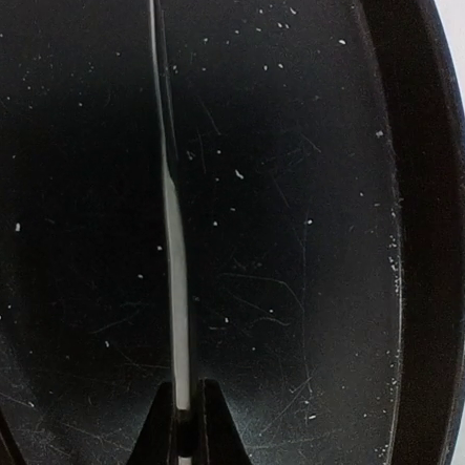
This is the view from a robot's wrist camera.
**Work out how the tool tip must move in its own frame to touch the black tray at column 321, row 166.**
Right 4.2cm, up 5.4cm, forward 4.2cm.

